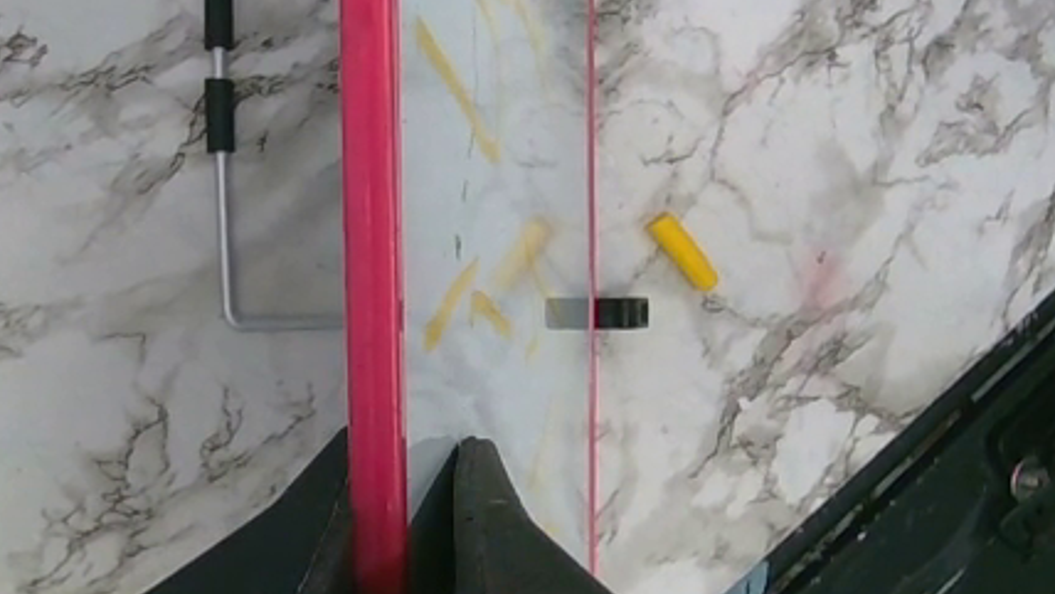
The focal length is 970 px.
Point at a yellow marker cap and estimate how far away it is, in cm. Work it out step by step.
Pixel: (669, 232)
Endpoints: (656, 217), (711, 286)
Size in the image = sqrt((711 - 656)**2 + (286 - 217)**2) = 88 px
Real size ~ 4.1 cm
Depth = focal length * real size / size in the image = 970 * 4.1 / 88 = 45.2 cm
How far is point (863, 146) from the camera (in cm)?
47.7
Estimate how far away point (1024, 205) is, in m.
0.527
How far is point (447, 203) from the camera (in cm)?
13.8
